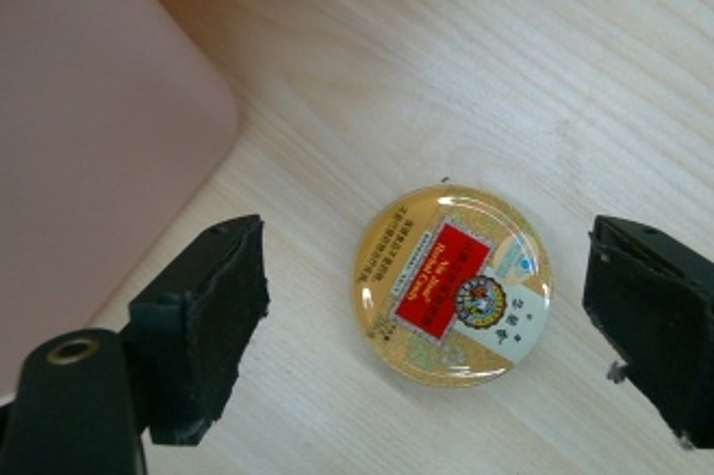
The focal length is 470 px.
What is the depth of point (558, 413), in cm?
17.9
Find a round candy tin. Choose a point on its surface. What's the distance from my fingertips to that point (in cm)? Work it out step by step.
Where the fingertips would meet: at (420, 241), depth: about 11.2 cm
Round candy tin: at (452, 267), depth: about 16.2 cm
Ahead = object depth - fingertip depth = 16.2 - 11.2 = 5.0 cm
Right of the fingertips: about 1.5 cm
Down from the fingertips: about 1.2 cm
Straight-line distance = sqrt(ahead^2 + right^2 + down^2) = sqrt(5.0^2 + 1.5^2 + 1.2^2) = 5.4 cm
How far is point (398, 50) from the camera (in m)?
0.19
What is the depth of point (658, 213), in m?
0.19
